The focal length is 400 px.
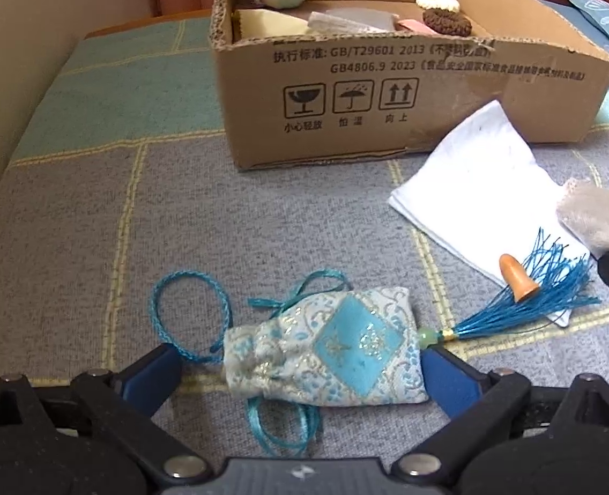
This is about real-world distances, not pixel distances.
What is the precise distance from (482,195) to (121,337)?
0.192m

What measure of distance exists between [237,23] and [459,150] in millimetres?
215

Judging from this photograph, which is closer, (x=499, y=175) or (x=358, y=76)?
(x=358, y=76)

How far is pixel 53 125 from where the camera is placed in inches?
9.83

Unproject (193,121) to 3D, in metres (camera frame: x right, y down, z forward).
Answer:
(-0.071, -0.082, 0.243)

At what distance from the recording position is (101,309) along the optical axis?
0.165 meters

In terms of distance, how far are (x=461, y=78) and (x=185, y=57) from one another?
0.740 ft

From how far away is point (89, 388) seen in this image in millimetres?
80

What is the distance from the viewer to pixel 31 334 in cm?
15.5

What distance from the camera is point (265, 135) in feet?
0.642

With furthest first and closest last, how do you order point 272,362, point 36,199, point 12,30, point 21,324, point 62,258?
point 12,30
point 36,199
point 62,258
point 21,324
point 272,362

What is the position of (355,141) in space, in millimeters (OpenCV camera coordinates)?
(27, -57, 210)

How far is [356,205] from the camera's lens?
0.199m

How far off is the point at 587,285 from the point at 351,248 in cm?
13.1

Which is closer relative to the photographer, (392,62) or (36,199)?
(392,62)

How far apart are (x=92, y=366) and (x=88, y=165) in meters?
0.132

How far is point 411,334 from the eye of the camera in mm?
145

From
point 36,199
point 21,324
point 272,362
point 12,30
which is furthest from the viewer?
point 12,30

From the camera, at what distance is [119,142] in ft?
0.763

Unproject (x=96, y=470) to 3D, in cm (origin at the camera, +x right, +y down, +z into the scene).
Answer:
(-3.4, 3.6, 5.1)

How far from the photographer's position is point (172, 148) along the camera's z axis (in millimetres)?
227

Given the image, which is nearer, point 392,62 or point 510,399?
point 510,399

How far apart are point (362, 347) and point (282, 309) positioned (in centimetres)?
4.1
